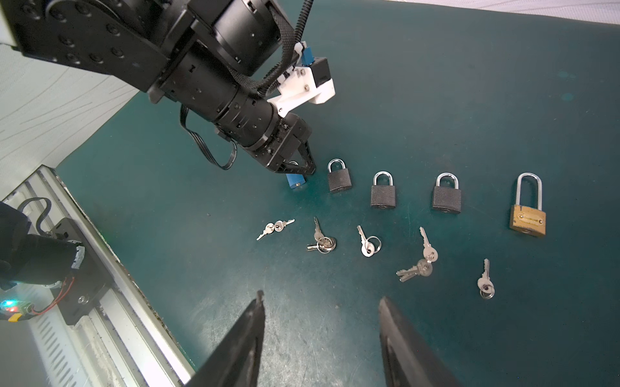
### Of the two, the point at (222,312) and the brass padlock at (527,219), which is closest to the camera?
The brass padlock at (527,219), I think.

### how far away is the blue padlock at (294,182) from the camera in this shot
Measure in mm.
I'd estimate 331 mm.

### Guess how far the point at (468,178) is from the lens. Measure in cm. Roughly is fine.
29 cm or so.

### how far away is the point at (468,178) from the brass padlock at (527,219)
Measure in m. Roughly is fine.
0.07 m

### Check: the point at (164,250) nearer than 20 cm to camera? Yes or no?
No.

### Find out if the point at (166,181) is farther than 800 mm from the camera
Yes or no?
No.

